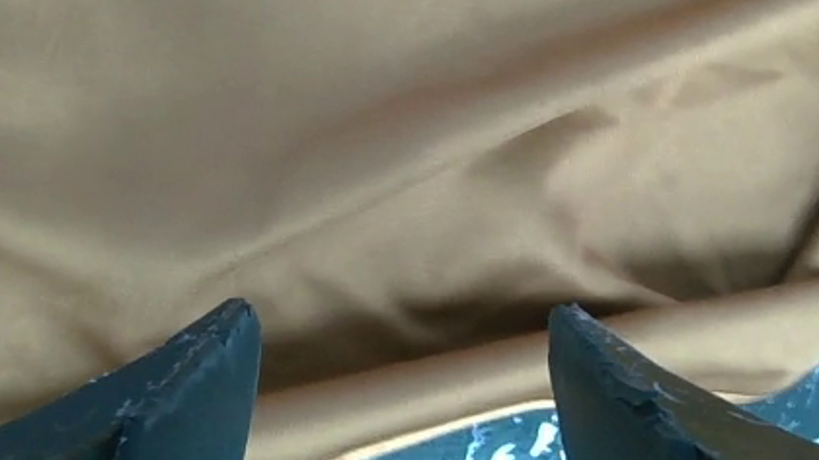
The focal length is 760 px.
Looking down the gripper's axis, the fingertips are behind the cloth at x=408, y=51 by 8.4 cm.
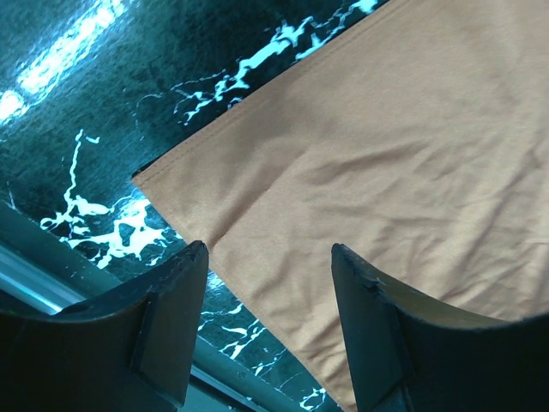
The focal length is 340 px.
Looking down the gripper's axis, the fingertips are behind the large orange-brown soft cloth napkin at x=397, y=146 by 9.9 cm.
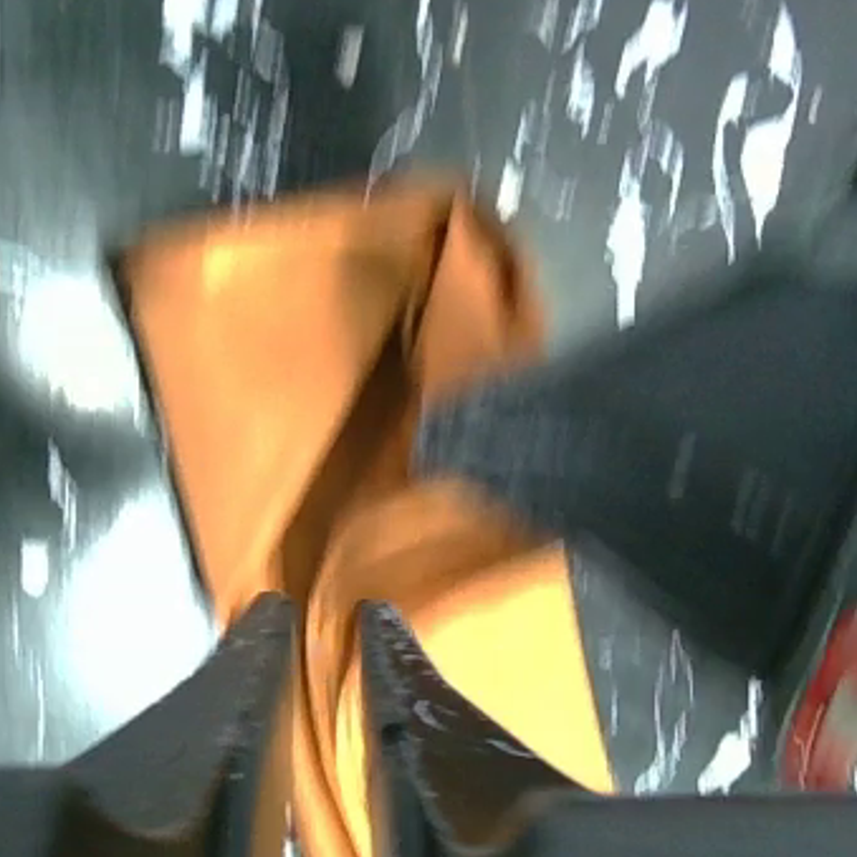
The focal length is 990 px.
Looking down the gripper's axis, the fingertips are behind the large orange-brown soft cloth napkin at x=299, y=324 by 7.2 cm.
